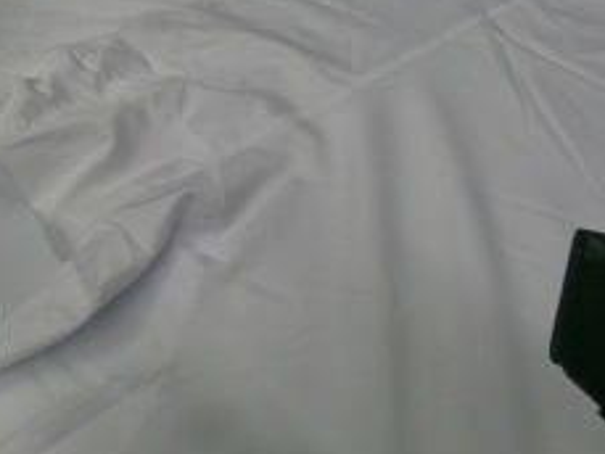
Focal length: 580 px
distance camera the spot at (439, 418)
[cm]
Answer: 15.8cm
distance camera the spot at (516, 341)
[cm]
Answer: 17.1cm
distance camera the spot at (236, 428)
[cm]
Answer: 15.6cm
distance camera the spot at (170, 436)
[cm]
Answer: 15.4cm
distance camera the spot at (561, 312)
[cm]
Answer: 9.4cm
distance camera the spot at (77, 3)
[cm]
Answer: 28.5cm
